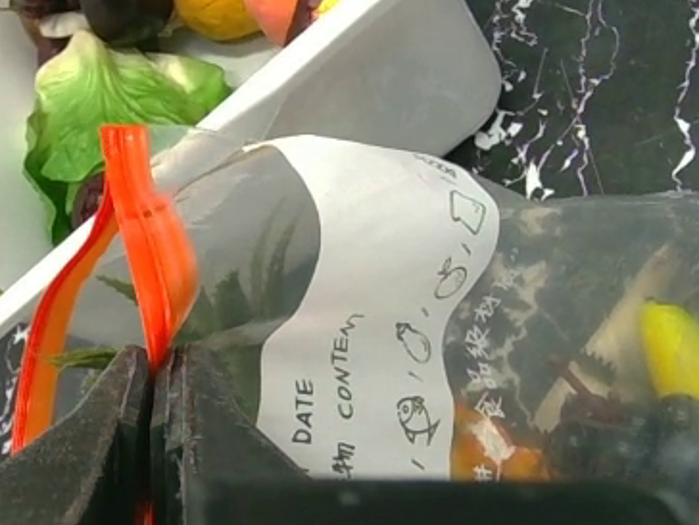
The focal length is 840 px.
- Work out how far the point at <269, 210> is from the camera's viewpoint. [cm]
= 16.7
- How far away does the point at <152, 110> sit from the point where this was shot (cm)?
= 50.5
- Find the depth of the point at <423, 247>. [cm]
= 18.2
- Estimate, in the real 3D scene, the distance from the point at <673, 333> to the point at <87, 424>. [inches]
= 10.5
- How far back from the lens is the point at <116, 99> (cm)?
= 50.0
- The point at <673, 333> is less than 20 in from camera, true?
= Yes.
